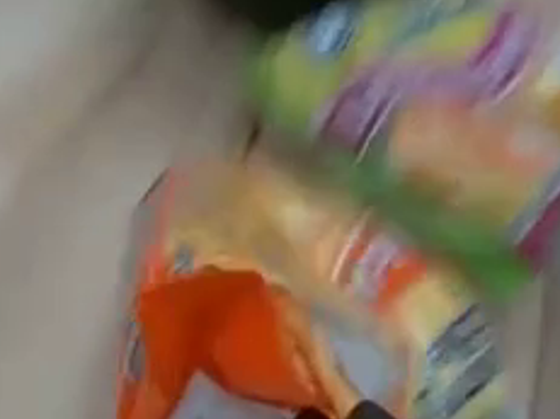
**i need the depth for the spot at pixel (503, 134)
(Unit: meters)**
about 0.225 m

**how far the spot at pixel (503, 134) from the spot at pixel (166, 112)
(Unit: meters)**
about 0.104 m

**how far is the spot at pixel (100, 124) from the spot at pixel (54, 228) in real life
(Unit: meters)**
about 0.043 m

**The spot at pixel (54, 228) or the spot at pixel (117, 117): which one is nearer the camera?**
the spot at pixel (54, 228)

